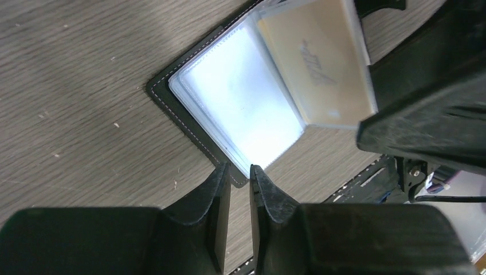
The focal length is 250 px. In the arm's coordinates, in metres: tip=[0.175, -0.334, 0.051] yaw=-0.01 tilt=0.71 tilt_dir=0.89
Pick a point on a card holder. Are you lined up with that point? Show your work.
Card holder: pixel (238, 106)
Where the gripper would land if lowered vertically: (221, 154)
Error right in the image ≈ 0.012 m
Error up in the image ≈ 0.032 m
Image right, in the arm's axes = (cos(yaw), sin(yaw)) = (cos(-0.01), sin(-0.01)) = (1.000, -0.010)
Image up, in the arm's axes = (-sin(yaw), cos(yaw)) = (0.010, 1.000)
Move = error right × image right + error up × image up = 0.012 × (1.000, -0.010) + 0.032 × (0.010, 1.000) = (0.012, 0.032) m
Goal = tip + move = (0.175, -0.334) + (0.012, 0.032) = (0.187, -0.302) m
Length of the move = √(0.012² + 0.032²) = 0.034 m
Lined up (within 0.02 m)? 0.034 ≥ 0.02, so no
